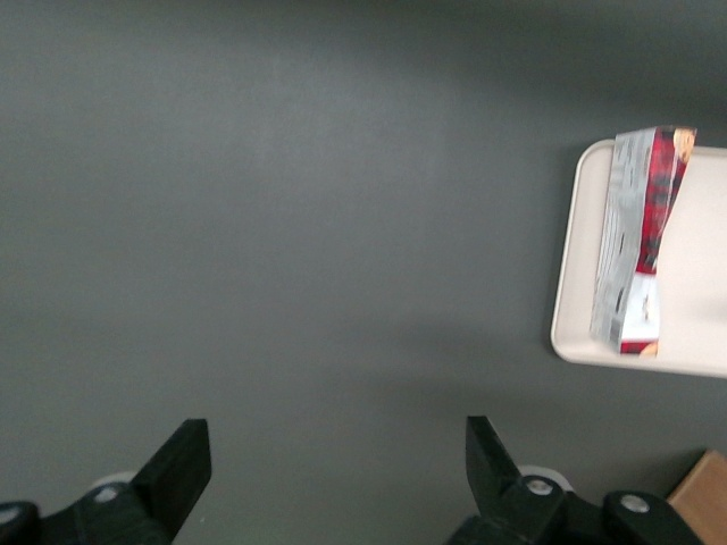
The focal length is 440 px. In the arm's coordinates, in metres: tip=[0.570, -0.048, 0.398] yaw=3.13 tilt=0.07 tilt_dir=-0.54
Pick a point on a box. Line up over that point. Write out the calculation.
Box: at (636, 239)
Going straight down, the gripper lands at: (374, 279)
Error right in the picture ≈ 0.284 m
Error up in the picture ≈ 0.052 m
Picture right, in the arm's axes = (cos(yaw), sin(yaw)) = (cos(3.13), sin(3.13)) = (-1.000, 0.012)
Picture up, in the arm's axes = (-sin(yaw), cos(yaw)) = (-0.012, -1.000)
Move = error right × picture right + error up × picture up = 0.284 × (-1.000, 0.012) + 0.052 × (-0.012, -1.000) = (-0.285, -0.049) m
Target = tip + move = (0.570, -0.048) + (-0.285, -0.049) = (0.285, -0.097) m
Distance to move = √((-0.285)² + (-0.049)²) = 0.289 m
Lined up before the move (within 0.02 m)? 0.289 ≥ 0.02, so no
